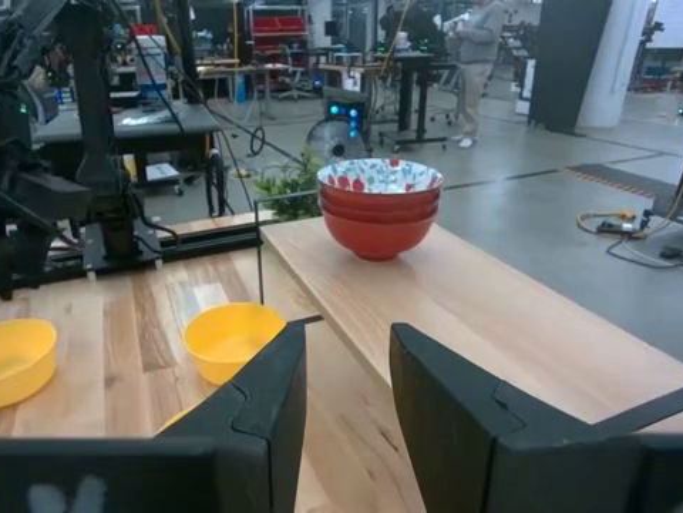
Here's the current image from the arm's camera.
What distance separates point <394, 143> from the camera? ~4.95m.
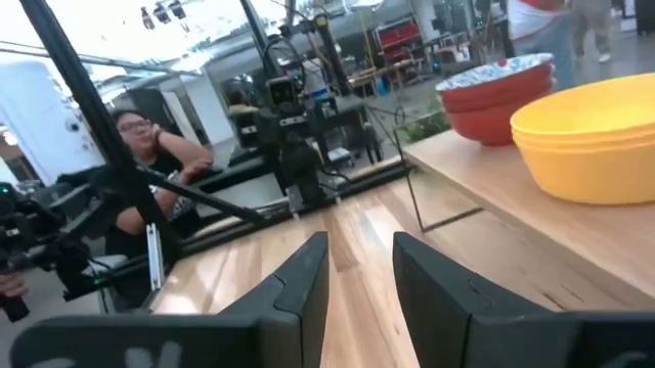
What distance separates point <169, 21> from the camera? ~4.12m.
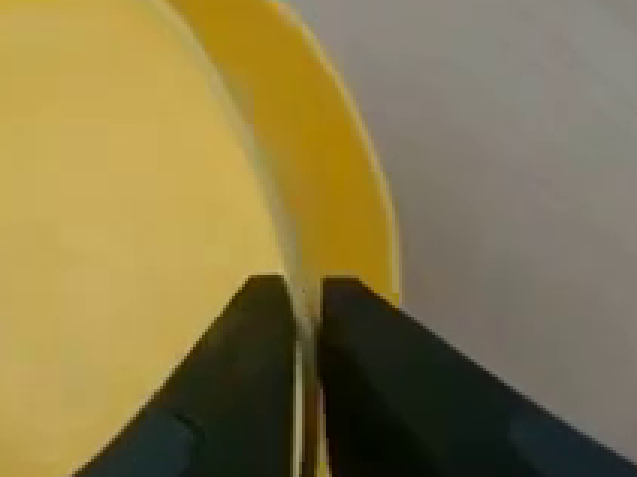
What distance separates point <215, 460> from the camera? ~0.07m.
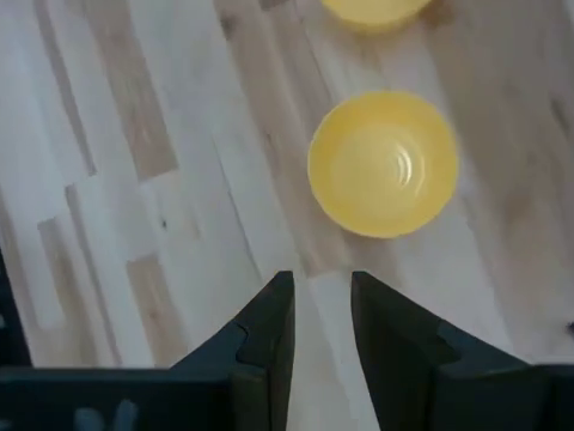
What distance separates point <185, 119> from the camera? ~0.39m.
